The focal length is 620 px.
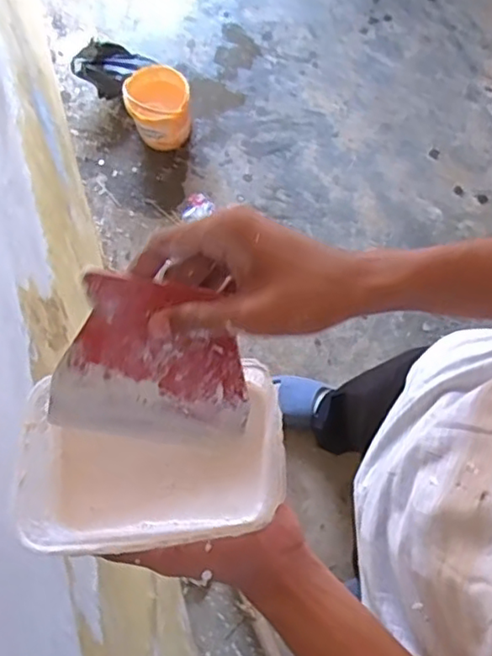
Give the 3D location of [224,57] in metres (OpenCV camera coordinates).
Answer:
(-0.062, -0.765, 1.730)

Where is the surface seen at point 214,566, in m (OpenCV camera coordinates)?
(-0.020, 0.156, 0.406)

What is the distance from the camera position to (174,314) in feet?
1.182

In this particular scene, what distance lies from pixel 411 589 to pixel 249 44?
163.9 centimetres

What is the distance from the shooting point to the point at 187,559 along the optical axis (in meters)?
0.406

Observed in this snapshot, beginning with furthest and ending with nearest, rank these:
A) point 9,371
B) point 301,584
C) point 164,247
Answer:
1. point 9,371
2. point 301,584
3. point 164,247

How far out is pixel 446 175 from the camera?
5.449 ft

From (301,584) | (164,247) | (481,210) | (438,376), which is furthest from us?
(481,210)

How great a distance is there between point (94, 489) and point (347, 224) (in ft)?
4.253

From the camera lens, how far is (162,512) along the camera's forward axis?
434 millimetres

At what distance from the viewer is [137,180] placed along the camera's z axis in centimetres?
165.0

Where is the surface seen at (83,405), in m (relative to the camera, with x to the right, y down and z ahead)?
(-0.102, 0.049, 0.390)

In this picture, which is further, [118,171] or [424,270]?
[118,171]

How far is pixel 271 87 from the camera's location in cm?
170.7

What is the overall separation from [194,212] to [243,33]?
0.561 m

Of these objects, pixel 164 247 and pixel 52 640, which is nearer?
pixel 164 247

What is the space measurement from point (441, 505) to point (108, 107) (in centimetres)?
153.1

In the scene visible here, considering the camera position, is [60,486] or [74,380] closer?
[74,380]

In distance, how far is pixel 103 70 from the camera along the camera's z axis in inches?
62.99

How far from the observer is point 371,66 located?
1736 mm

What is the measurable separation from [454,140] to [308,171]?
0.413 metres

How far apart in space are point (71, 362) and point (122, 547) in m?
0.118

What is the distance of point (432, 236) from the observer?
1618mm
